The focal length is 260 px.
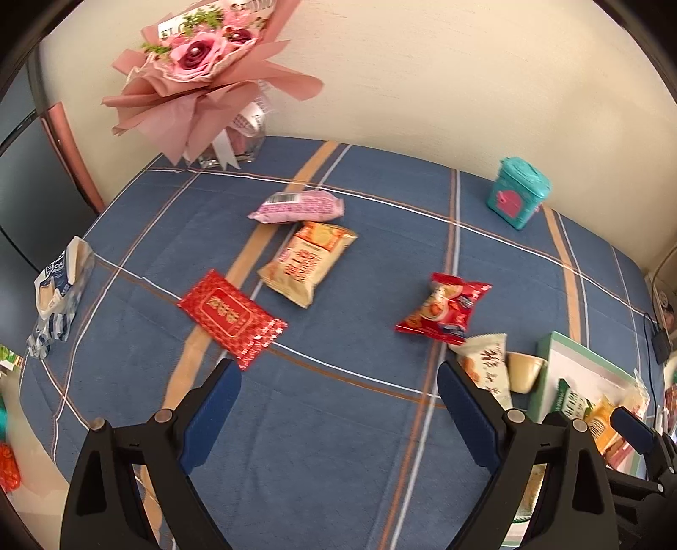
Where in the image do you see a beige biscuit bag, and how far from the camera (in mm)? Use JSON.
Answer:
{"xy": [308, 262], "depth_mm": 243}

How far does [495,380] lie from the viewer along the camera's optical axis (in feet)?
0.655

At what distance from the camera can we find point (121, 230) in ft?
1.047

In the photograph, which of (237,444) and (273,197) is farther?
(273,197)

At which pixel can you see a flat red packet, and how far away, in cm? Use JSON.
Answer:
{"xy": [231, 316], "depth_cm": 23.9}

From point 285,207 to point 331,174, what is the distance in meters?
0.135

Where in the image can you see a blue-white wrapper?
(59, 288)

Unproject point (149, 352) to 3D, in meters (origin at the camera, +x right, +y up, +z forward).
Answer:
(-0.203, -0.067, 0.223)

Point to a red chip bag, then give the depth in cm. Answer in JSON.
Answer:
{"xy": [444, 308], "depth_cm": 20.9}

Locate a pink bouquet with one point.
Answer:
(199, 68)

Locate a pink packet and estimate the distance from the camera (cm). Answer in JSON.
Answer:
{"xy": [296, 206], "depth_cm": 27.2}

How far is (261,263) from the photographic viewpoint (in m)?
0.282

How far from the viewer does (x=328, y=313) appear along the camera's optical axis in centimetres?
25.3

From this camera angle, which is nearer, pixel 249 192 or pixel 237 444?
pixel 237 444

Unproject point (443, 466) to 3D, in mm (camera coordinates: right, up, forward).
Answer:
(93, -155, 177)

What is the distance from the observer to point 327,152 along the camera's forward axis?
1.319 feet

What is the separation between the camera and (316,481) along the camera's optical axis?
0.174 meters

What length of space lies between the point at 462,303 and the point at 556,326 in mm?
171

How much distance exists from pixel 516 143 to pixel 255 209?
0.464 m

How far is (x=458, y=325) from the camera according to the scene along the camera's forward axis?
0.196 meters

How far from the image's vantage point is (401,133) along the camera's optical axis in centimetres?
41.0

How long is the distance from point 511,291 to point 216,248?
0.365m
